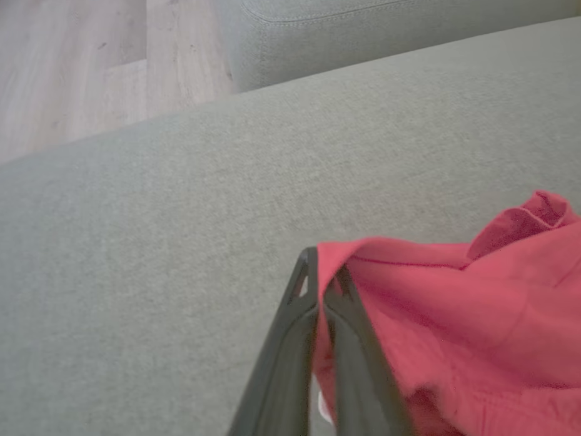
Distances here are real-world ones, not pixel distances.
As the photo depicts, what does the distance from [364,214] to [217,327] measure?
4.27 inches

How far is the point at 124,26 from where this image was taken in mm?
1111

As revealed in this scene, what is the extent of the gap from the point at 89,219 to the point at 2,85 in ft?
3.941

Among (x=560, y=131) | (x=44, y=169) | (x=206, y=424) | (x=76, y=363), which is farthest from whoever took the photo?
(x=44, y=169)

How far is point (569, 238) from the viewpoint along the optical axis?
0.374 ft

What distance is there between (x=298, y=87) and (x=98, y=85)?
3.069 feet

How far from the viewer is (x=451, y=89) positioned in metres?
0.240

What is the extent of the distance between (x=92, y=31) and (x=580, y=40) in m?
1.383

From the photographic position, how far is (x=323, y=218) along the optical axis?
192 millimetres

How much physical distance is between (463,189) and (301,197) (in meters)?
0.104

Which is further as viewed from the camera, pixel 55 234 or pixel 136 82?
pixel 136 82

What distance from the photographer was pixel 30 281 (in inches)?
8.16

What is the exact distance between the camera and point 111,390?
16.3 cm

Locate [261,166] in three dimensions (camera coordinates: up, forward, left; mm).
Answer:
(37, 224, 21)

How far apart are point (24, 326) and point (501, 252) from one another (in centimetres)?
26.5

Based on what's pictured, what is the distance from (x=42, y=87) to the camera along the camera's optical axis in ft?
3.250

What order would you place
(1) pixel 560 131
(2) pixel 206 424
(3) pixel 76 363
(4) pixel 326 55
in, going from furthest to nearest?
(4) pixel 326 55 → (1) pixel 560 131 → (3) pixel 76 363 → (2) pixel 206 424

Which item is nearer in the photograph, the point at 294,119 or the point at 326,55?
the point at 294,119

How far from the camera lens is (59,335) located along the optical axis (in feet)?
0.603

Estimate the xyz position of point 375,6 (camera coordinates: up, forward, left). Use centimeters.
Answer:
(28.4, 40.4, -11.4)

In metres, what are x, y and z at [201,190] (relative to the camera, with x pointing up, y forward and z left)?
(0.019, 0.222, 0.062)

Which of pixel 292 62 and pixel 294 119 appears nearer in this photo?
pixel 294 119

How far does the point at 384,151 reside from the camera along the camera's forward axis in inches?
8.38
